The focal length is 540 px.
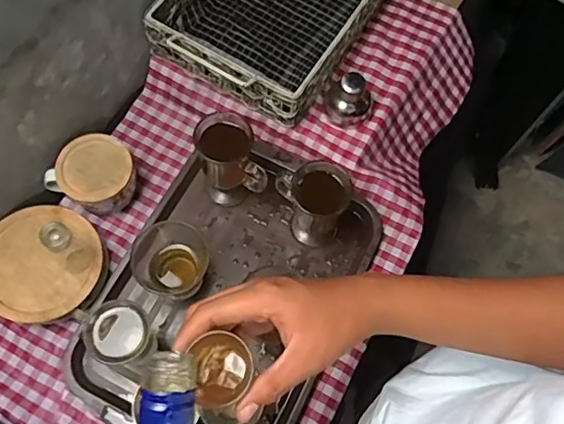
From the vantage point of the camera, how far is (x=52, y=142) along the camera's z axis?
71.8 cm

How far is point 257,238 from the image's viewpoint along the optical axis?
0.778 meters

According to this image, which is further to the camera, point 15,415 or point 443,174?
point 443,174

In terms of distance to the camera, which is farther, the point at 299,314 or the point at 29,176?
the point at 29,176

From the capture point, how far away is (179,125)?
838mm

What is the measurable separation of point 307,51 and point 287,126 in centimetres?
14.6

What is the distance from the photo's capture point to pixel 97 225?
76.1 cm

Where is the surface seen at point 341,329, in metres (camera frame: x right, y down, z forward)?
(0.041, 0.081, 0.370)

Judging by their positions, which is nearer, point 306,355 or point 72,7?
point 306,355

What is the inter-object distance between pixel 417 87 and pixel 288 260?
0.337 meters

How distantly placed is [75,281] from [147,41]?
363 millimetres

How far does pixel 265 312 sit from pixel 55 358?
45.8cm

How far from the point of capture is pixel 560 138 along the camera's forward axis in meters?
1.494

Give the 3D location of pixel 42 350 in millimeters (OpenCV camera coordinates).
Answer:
(-311, 180, 700)

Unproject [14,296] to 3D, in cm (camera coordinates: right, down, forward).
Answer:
(-33.9, 10.7, 68.1)

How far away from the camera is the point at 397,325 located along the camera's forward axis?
0.397 meters

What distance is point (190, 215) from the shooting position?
0.778 meters

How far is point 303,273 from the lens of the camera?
0.762m

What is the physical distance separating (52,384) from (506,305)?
0.562 m

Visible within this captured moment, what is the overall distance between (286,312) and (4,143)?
464 mm

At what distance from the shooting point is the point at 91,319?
0.631 meters

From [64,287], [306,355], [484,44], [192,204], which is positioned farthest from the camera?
[484,44]

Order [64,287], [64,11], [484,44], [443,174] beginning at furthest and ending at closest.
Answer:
[443,174] > [484,44] > [64,287] > [64,11]
